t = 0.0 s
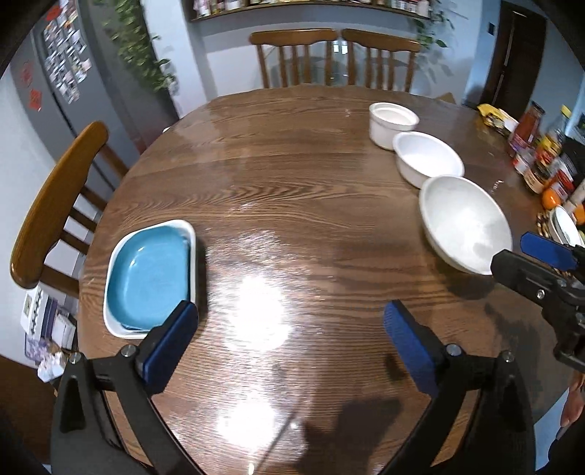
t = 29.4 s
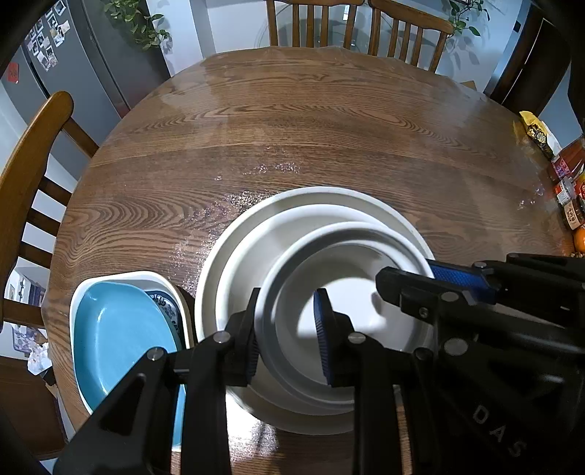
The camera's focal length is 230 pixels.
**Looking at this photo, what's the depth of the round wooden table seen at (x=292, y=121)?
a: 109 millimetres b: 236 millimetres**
b

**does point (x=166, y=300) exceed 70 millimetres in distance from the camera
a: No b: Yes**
b

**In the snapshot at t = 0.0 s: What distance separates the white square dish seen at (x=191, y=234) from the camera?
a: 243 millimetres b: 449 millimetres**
a

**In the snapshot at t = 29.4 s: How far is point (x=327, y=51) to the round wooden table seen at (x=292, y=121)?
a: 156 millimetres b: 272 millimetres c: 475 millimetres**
b

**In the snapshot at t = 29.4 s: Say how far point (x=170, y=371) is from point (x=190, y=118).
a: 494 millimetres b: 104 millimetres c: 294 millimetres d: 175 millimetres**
c

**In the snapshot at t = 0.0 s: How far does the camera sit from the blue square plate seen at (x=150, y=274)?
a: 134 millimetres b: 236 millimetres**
b

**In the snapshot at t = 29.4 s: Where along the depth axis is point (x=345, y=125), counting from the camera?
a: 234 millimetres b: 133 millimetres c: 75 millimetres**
a

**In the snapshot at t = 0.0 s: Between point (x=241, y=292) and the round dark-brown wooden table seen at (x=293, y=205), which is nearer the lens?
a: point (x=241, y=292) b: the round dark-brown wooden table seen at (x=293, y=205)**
a

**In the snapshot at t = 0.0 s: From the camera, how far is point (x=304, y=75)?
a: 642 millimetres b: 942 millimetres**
b

